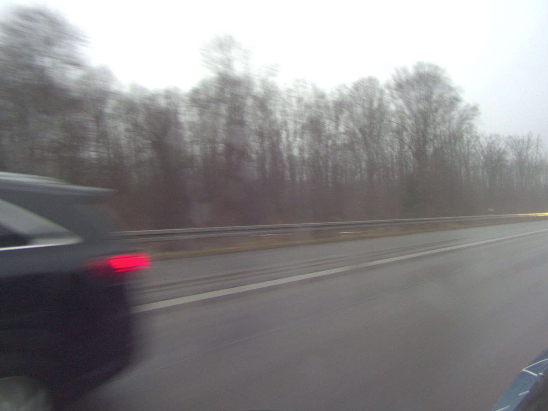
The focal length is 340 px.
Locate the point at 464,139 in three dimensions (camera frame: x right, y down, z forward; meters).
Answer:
(30.01, -10.04, 54.93)

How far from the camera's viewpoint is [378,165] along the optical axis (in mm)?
55093

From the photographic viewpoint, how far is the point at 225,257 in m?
9.64

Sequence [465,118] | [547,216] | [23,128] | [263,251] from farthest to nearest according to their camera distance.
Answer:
[465,118], [547,216], [23,128], [263,251]

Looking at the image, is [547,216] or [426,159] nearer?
[547,216]

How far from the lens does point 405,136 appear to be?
53.9m

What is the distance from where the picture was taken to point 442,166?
155ft

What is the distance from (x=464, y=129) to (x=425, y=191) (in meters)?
15.4

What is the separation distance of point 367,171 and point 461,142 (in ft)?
47.5

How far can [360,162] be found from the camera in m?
57.6

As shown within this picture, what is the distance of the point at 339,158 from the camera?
181 feet

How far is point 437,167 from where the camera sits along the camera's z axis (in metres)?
48.3

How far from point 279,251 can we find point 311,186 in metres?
9.59

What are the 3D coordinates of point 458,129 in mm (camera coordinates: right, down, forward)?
(29292, -11547, 55142)

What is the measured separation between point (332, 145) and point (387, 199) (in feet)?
39.3

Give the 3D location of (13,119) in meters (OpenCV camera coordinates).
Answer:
(-27.56, -8.74, 34.75)

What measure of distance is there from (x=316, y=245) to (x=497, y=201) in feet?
211

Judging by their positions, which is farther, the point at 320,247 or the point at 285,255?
the point at 320,247

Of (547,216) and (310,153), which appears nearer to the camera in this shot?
(310,153)

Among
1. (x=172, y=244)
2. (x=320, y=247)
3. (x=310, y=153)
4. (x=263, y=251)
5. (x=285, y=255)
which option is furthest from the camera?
(x=310, y=153)

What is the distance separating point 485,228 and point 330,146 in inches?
1440

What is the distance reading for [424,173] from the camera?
2162 inches

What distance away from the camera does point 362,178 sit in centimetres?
5774
